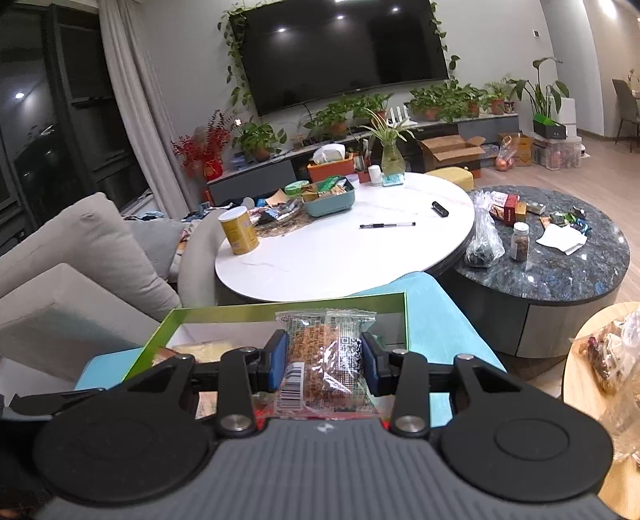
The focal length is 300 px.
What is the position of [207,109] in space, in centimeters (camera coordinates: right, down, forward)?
(-92.8, -124.8, 202.3)

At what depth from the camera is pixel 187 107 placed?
6.504ft

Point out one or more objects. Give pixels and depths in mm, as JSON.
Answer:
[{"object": "yellow cylindrical can", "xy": [239, 232], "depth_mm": 791}, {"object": "black pen", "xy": [387, 225], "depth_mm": 736}, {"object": "teal basket", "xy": [331, 201], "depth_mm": 869}, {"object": "round white table", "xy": [344, 256], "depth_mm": 665}]

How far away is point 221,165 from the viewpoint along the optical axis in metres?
2.170

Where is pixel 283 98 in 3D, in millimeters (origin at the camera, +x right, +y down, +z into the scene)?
(-315, -1296, 2034)

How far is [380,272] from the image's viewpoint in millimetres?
581

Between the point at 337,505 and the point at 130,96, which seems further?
the point at 130,96

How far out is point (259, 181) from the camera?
217.3 cm

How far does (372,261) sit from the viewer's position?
62.3 cm

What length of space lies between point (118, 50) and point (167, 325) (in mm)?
2355

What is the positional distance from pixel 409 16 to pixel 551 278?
7.671ft

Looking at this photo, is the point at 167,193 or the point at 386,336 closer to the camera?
the point at 386,336

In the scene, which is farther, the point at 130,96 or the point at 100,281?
the point at 130,96

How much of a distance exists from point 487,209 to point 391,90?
178.0 cm

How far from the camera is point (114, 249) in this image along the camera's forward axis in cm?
43.7

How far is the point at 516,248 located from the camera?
59.4 cm

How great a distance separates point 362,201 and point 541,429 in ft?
2.982

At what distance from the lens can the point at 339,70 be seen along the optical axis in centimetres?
193.8
